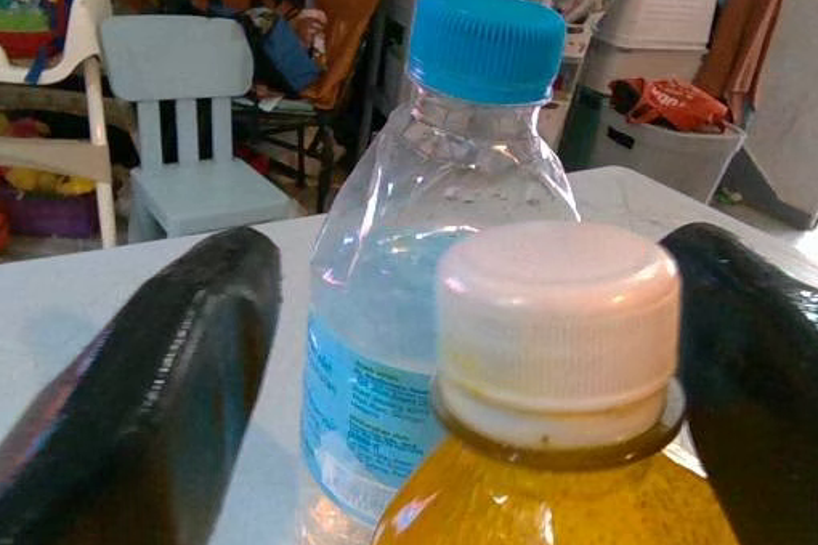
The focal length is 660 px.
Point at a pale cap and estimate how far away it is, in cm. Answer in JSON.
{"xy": [557, 313], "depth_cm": 6.9}
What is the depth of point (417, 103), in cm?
14.5
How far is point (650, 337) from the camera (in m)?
0.072
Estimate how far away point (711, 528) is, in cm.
7.9
